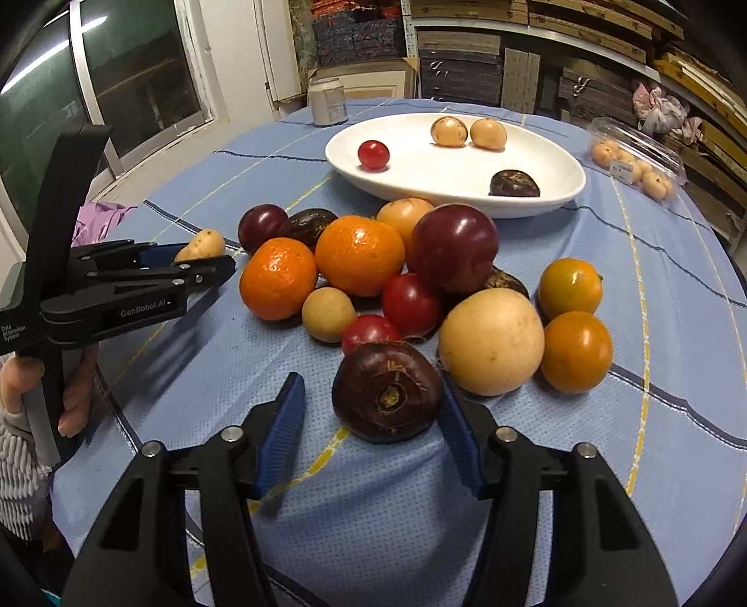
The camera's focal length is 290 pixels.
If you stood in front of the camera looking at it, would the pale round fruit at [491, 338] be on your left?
Yes.

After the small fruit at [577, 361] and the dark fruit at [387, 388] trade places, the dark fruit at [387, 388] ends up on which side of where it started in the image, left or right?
Right.

